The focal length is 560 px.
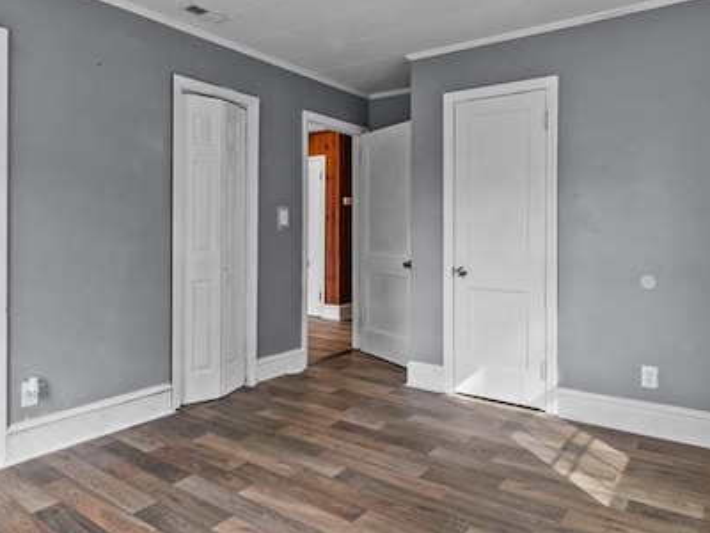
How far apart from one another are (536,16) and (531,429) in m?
2.63

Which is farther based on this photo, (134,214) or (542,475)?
(134,214)

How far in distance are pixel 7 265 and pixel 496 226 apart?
3.09 metres

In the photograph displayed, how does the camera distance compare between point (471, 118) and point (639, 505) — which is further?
point (471, 118)

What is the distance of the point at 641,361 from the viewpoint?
139 inches

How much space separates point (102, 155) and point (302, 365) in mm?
2487

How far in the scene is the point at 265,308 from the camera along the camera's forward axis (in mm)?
4583

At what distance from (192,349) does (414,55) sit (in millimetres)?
2806

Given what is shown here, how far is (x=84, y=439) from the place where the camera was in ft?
10.6

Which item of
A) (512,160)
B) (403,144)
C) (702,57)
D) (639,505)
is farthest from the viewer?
(403,144)

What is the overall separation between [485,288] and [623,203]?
3.54 feet

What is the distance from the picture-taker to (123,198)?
11.2 feet

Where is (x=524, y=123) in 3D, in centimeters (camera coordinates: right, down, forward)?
(117, -100, 390)

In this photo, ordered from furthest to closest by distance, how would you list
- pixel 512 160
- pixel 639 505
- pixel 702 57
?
pixel 512 160
pixel 702 57
pixel 639 505

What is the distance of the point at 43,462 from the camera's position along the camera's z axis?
2.94 metres

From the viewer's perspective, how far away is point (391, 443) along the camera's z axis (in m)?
3.32

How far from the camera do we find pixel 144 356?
359cm

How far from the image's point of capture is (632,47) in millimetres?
3502

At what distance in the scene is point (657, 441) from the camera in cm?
341

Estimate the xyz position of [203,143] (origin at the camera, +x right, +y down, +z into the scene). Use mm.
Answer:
(-1083, -880, 3897)

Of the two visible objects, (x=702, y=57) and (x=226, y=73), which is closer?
(x=702, y=57)

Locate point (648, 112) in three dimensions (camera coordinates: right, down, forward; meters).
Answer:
(1.79, -0.94, 3.46)

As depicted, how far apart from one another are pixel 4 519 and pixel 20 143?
72.4 inches
